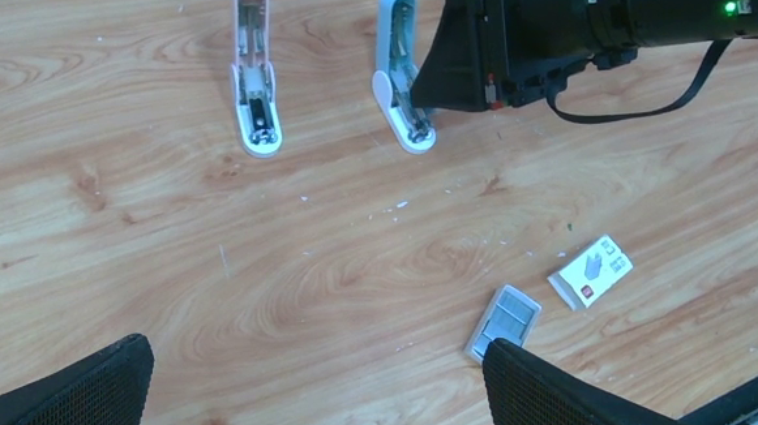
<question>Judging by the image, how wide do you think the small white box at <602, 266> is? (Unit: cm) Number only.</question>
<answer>3.1</answer>
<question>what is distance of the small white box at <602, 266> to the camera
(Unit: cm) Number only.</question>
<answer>39.7</answer>
